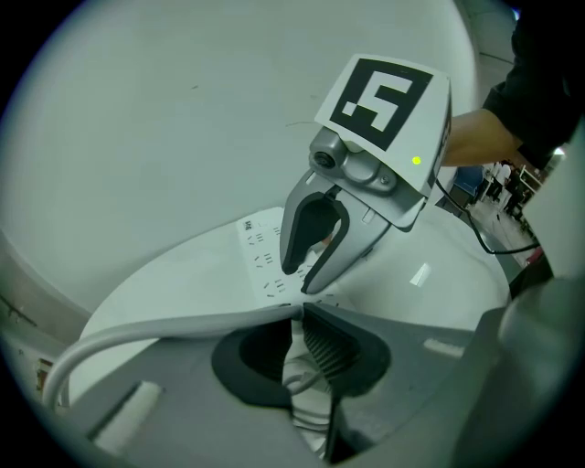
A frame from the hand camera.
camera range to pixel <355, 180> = 3.7 inches
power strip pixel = <260, 242>
